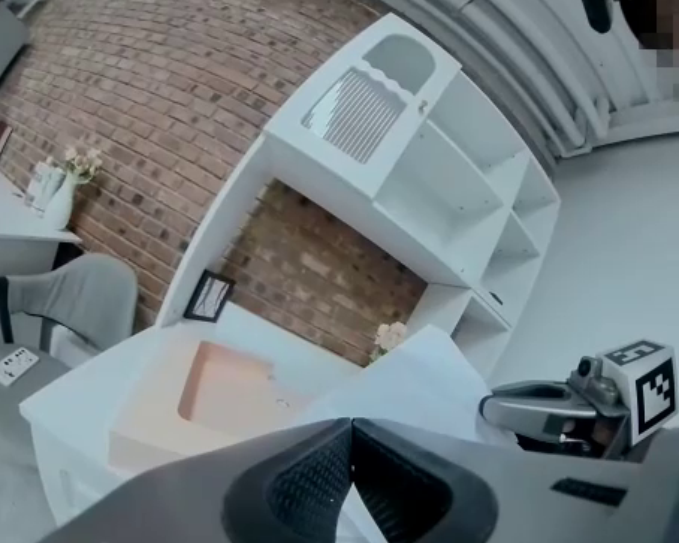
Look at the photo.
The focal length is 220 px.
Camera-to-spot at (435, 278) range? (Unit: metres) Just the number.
0.777

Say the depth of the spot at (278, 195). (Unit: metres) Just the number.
0.803

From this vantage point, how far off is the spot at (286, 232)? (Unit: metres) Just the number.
0.812

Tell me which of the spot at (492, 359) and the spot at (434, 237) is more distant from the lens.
spot at (434, 237)

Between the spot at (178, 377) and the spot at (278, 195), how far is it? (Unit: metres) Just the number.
0.687

